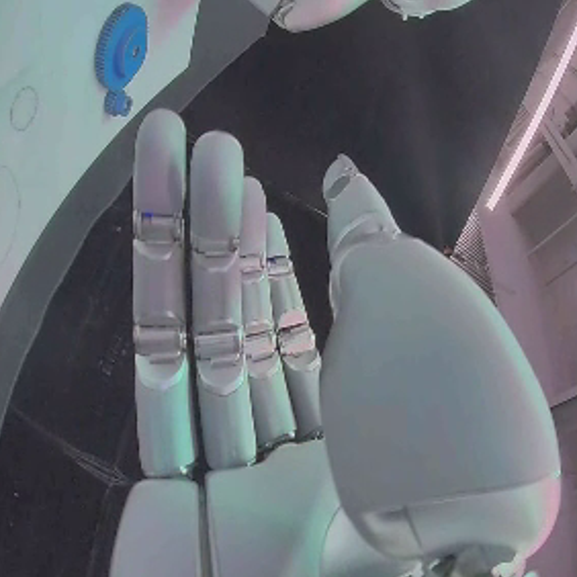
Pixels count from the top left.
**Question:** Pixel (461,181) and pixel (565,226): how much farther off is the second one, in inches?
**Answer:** 25.7 inches more distance.

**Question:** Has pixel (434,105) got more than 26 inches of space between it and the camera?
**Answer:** Yes.

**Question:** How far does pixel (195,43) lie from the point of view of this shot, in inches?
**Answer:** Pixel (195,43) sits about 13.1 inches away.

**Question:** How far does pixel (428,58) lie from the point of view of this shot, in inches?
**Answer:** 33.7 inches or so.

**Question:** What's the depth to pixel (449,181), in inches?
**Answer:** Around 43.8 inches.

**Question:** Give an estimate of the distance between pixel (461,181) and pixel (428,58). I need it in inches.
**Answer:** The distance is about 19.9 inches.

